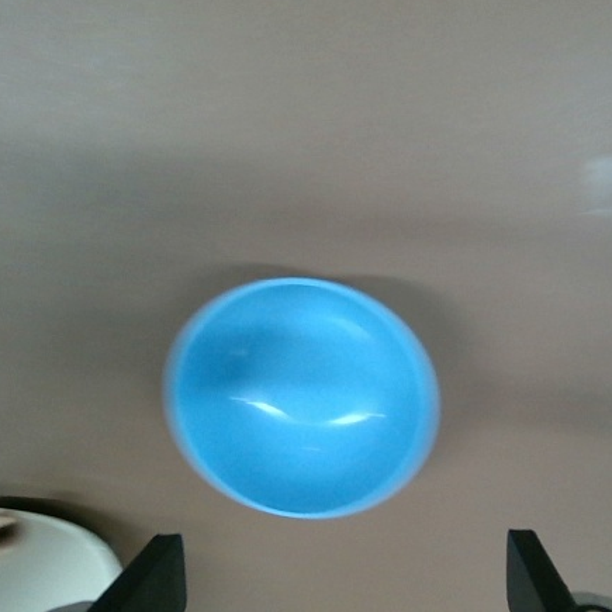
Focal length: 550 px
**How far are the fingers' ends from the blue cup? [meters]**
0.169 meters

